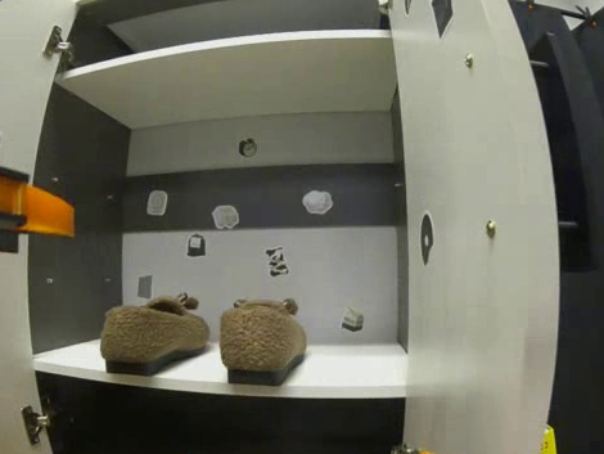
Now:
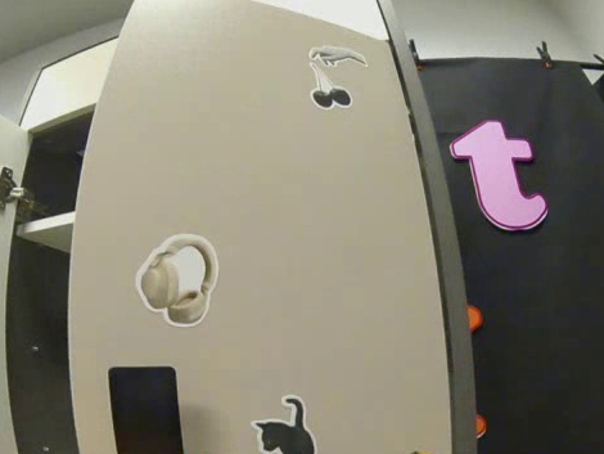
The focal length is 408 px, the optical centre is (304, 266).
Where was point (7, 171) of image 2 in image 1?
[57, 29]
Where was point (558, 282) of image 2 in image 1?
hidden
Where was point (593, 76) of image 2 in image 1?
[572, 23]
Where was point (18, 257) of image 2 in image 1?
[54, 98]
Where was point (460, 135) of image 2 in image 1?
hidden
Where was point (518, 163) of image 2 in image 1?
hidden
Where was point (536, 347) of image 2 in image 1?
hidden
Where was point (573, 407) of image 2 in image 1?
hidden
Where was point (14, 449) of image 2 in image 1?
[25, 271]
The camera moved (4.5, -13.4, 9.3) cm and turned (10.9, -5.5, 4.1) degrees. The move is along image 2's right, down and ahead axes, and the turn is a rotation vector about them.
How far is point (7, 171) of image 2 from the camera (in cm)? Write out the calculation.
Match in image 1: (57, 29)
Lens distortion: too large to triangulate
Depth ≈ 39.5 cm
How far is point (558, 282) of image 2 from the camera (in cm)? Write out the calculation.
Match in image 1: hidden, so can't triangulate
Depth ≈ 68.2 cm
